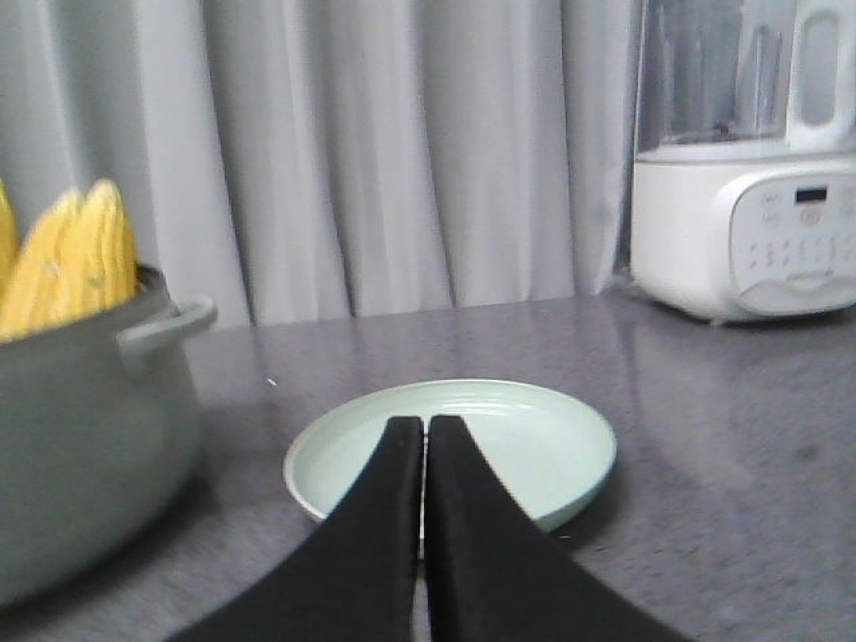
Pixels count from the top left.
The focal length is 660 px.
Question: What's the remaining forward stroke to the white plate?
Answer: 269 millimeters from the fingertips.

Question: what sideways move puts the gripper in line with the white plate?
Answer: Roughly 79 millimeters right.

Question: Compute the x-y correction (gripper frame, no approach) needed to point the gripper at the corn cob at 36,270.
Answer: It's 260 millimeters left and 72 millimeters down.

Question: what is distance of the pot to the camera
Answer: It's roughly 348 millimeters from the lens.

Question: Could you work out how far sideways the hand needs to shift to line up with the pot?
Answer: It comes to 170 millimeters left.

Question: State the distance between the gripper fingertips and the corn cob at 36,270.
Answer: I'd put it at 424 millimeters.

